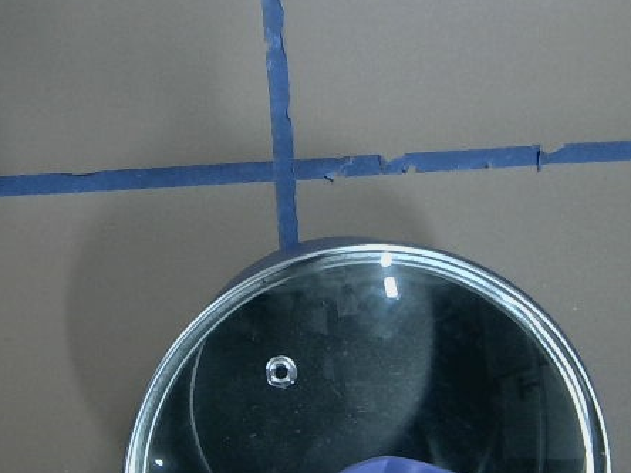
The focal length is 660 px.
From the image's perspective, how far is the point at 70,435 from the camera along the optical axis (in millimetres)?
320

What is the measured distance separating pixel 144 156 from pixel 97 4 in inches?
2.95

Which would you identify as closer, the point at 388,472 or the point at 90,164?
the point at 388,472

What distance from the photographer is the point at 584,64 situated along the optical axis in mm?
327

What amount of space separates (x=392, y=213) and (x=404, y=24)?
92 mm

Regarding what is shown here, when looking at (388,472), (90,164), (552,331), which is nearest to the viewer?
(388,472)

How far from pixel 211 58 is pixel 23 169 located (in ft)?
0.339

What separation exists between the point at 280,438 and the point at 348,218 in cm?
10.8

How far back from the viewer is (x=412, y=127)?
322 mm

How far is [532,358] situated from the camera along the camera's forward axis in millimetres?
262

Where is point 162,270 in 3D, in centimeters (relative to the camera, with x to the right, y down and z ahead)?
(-7.4, 1.6, 31.7)

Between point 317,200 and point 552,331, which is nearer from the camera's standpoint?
point 552,331

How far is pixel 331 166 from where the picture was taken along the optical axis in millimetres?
320

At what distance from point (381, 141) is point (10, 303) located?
7.66 inches

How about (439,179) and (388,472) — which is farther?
(439,179)

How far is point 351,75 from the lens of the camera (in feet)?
1.041

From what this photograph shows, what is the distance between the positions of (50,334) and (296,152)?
0.482 ft

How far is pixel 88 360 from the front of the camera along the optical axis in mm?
318

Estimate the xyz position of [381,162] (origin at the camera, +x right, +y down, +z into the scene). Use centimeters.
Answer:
(3.2, -3.6, 32.3)

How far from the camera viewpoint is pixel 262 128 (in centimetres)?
31.6

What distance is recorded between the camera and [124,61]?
1.006ft

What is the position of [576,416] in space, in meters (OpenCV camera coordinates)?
(0.098, 0.068, 0.258)

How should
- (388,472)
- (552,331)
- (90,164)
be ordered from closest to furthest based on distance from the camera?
1. (388,472)
2. (552,331)
3. (90,164)
